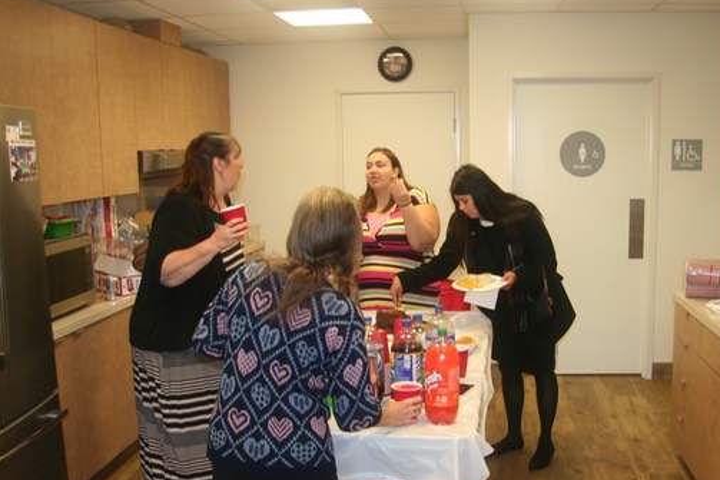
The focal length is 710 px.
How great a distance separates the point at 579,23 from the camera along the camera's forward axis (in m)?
4.56

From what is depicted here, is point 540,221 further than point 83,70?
No

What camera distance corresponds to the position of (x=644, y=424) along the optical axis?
155 inches

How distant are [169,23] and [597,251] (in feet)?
10.6

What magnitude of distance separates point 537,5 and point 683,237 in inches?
70.9

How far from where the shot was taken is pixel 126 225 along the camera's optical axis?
427 centimetres

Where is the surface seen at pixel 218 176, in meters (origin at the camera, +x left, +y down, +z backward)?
(0.54, -0.24, -2.80)

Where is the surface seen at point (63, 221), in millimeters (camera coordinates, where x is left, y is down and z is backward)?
(1362, -83, -3428)

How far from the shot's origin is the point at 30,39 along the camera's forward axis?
3437 millimetres

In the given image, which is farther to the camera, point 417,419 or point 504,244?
point 504,244

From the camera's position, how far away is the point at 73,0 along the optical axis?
4.21 meters

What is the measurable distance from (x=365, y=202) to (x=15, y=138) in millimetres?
1456

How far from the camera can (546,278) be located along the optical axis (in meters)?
3.24

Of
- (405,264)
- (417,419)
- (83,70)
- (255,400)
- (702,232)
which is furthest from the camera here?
(702,232)

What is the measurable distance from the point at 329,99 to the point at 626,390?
10.1ft

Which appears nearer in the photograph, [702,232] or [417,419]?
[417,419]

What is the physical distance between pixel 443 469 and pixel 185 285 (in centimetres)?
131

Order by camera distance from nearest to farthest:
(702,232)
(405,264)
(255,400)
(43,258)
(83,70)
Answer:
1. (255,400)
2. (43,258)
3. (405,264)
4. (83,70)
5. (702,232)

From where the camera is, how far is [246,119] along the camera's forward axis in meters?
5.78

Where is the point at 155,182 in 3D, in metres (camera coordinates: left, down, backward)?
(1.37, -0.38, -4.94)

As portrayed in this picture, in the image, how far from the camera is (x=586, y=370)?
4.86m

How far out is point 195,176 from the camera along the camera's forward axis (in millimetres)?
2769

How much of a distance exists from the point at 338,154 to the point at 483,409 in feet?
12.1
